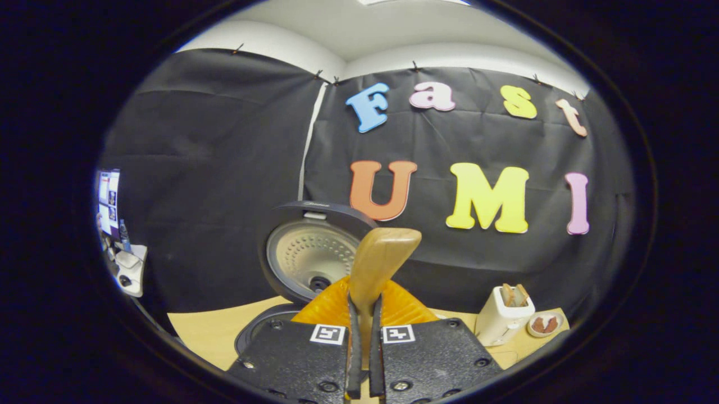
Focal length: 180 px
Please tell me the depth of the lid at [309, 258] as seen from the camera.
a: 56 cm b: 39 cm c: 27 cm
c
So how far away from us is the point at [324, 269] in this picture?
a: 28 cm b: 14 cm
a
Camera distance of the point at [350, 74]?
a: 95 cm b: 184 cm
a
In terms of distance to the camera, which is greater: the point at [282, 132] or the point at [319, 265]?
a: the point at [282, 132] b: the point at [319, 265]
a
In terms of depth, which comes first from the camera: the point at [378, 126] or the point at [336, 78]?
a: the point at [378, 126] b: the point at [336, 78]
a
